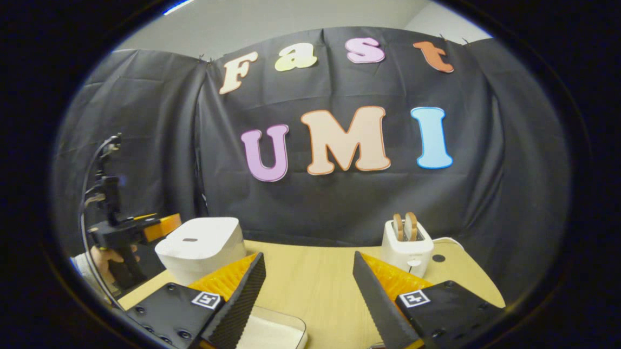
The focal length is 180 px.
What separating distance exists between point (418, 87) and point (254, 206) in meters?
1.052

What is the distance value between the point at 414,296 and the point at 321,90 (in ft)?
2.771

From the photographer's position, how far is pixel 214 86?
32.32 inches

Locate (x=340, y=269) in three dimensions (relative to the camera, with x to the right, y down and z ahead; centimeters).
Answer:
(10.1, 35.6, 49.4)

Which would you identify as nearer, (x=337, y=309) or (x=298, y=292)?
(x=337, y=309)

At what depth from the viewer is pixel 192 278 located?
0.292m

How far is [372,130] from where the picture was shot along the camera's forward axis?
678 mm

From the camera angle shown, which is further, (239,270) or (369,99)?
(369,99)

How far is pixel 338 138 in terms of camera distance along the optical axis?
2.356 feet

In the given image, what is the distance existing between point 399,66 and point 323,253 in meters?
1.038

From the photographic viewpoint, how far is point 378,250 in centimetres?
58.0

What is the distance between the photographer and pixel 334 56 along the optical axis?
0.705 m

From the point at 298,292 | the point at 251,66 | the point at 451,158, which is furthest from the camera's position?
the point at 251,66

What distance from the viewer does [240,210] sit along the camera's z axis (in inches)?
34.03

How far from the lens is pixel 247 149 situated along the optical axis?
2.734 feet

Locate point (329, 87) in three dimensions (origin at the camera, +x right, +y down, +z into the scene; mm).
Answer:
(88, -457, 712)

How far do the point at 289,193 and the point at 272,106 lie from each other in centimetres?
49.1

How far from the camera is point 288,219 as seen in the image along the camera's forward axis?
2.630 ft

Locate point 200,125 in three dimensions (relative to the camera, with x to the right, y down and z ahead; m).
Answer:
(-0.646, -0.341, 0.838)

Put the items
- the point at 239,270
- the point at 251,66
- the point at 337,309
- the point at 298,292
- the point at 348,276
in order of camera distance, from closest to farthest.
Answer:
the point at 239,270, the point at 337,309, the point at 298,292, the point at 348,276, the point at 251,66

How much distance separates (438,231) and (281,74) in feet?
3.765

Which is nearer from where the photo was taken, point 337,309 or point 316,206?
point 337,309

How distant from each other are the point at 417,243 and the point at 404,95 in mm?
683
